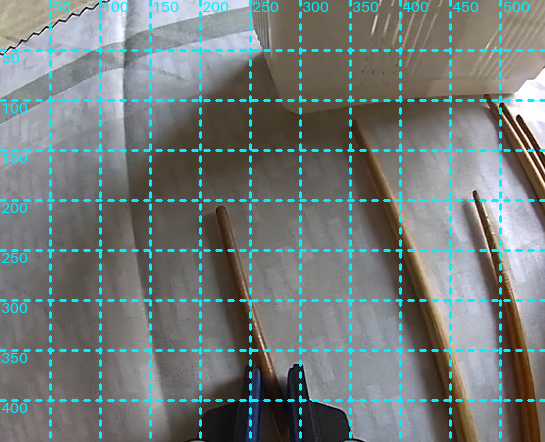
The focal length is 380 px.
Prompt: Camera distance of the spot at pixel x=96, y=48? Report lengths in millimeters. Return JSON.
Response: {"result_mm": 183}

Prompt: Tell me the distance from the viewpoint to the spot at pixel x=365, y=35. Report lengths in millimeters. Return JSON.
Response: {"result_mm": 116}

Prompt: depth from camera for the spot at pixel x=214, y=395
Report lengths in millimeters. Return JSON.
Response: {"result_mm": 122}

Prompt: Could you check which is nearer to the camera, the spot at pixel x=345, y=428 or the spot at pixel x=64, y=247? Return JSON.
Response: {"result": "spot at pixel x=345, y=428"}

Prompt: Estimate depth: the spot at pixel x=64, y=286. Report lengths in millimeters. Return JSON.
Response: {"result_mm": 136}

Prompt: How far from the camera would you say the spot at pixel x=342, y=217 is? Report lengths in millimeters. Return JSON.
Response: {"result_mm": 143}

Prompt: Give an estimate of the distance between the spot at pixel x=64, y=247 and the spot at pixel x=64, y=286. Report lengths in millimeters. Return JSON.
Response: {"result_mm": 17}

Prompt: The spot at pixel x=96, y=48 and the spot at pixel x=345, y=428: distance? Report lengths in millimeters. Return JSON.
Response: {"result_mm": 217}

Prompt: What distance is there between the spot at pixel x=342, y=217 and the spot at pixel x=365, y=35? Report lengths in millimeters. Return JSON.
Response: {"result_mm": 69}

